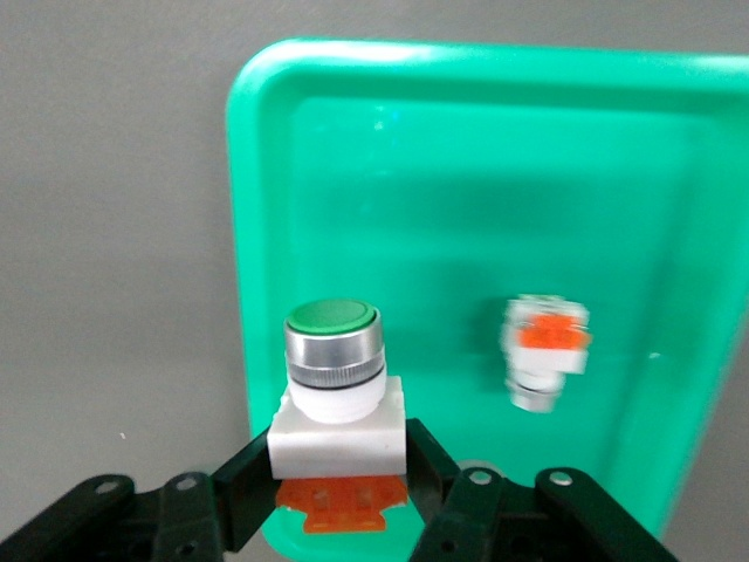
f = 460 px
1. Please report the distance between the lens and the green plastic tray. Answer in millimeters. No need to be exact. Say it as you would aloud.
Two hundred forty-three millimetres
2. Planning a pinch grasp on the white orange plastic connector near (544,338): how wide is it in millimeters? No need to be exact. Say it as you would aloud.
Forty-three millimetres
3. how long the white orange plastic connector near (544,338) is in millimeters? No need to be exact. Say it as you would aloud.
Sixty-seven millimetres
